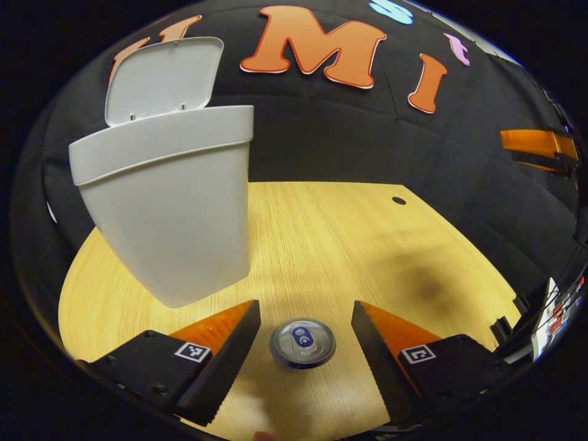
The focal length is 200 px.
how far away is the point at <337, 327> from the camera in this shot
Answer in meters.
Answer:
0.269 m
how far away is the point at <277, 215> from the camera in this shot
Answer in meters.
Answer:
0.521 m
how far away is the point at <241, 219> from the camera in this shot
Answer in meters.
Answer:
0.271 m
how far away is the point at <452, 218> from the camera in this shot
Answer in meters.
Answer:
0.833 m
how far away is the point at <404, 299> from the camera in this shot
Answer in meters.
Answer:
0.311 m
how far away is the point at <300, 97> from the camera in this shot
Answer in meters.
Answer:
0.434 m
